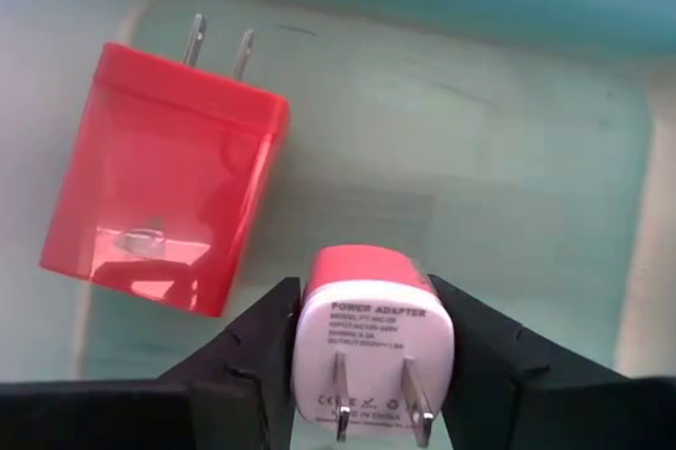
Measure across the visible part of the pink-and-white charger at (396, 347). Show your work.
Physical size ≈ 3.0 cm
Opposite edges: (295, 337), (454, 353)
Size in the image = √((454 − 295)² + (353 − 337)²) = 160 px
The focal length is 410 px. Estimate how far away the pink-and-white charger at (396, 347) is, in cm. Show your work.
Depth = focal length × physical size ÷ size in the image = 410 × 3.0 ÷ 160 = 7.7 cm
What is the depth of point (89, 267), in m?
0.10
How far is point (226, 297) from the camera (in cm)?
9.8
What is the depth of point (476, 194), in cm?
12.6
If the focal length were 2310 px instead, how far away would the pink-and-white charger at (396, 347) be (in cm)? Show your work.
Depth = focal length × physical size ÷ size in the image = 2310 × 3.0 ÷ 160 = 43.3 cm
